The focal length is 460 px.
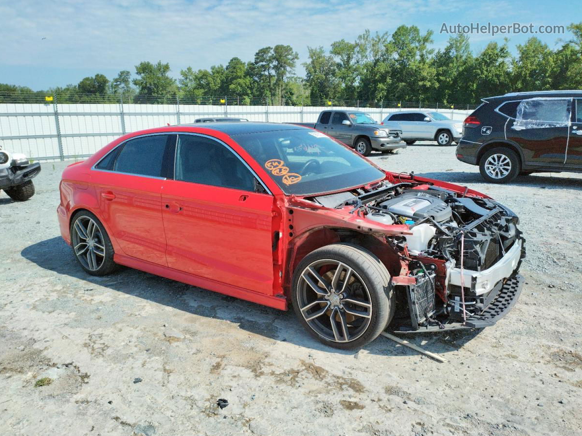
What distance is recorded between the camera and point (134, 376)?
3163 millimetres

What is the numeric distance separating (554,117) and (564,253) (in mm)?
4894

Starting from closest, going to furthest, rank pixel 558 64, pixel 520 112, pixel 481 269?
pixel 481 269
pixel 520 112
pixel 558 64

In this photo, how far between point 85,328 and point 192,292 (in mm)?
1089

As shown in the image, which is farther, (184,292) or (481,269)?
(184,292)

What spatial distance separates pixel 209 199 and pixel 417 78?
67.2 m

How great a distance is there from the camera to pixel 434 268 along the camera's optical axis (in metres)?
3.30

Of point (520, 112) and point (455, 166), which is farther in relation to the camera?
point (455, 166)

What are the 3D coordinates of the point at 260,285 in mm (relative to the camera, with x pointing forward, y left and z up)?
(3699, 247, -550)

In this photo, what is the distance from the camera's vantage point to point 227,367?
10.7 ft

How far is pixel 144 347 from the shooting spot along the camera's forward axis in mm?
3558

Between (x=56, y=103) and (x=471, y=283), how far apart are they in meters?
19.5

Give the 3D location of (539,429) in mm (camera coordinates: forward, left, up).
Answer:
(2573, -1399, -1195)

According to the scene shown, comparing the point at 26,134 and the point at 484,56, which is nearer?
the point at 26,134

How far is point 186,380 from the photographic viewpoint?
10.2 feet

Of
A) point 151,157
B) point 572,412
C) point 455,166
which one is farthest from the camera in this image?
point 455,166

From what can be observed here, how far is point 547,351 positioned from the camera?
11.2 ft

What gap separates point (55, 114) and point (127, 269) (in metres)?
16.0

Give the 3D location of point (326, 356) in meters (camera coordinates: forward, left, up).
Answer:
(3.38, -0.26, -1.03)

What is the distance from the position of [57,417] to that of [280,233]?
1897mm

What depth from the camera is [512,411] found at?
2.74m

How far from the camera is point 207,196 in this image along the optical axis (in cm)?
390

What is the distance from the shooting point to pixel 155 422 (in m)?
2.68
